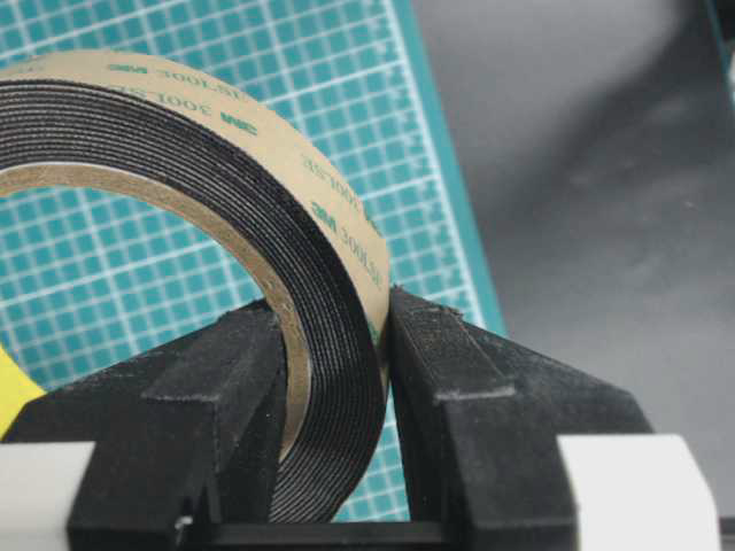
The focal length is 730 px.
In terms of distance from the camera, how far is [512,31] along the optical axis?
1.015 ft

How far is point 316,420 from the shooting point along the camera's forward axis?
0.14 meters

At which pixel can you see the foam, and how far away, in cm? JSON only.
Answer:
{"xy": [231, 150], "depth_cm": 11.9}

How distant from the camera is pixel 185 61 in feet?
1.02

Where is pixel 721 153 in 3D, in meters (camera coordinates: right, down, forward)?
(0.160, -0.051, 0.316)

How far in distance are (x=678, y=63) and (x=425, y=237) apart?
13.1 cm

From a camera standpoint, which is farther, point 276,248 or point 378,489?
point 378,489

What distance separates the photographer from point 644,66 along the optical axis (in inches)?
12.25

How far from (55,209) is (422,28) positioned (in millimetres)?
176

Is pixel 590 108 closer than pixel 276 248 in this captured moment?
No

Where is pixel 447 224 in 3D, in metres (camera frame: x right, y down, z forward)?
(0.041, -0.020, 0.318)

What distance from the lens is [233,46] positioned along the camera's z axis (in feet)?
1.01

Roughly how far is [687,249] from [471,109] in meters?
0.11

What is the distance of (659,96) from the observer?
1.026 feet

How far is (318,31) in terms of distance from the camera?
307mm

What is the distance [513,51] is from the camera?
310 millimetres

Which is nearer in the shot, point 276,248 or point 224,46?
point 276,248
